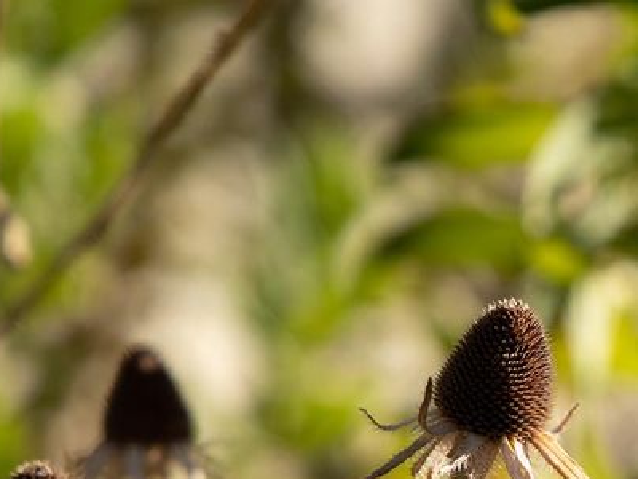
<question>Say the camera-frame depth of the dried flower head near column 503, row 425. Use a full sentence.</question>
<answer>The depth of the dried flower head near column 503, row 425 is 36.1 centimetres.</answer>
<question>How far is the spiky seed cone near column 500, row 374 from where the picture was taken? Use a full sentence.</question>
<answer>The depth of the spiky seed cone near column 500, row 374 is 35.8 centimetres.</answer>
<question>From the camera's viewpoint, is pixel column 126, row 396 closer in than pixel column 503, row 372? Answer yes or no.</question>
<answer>No.</answer>
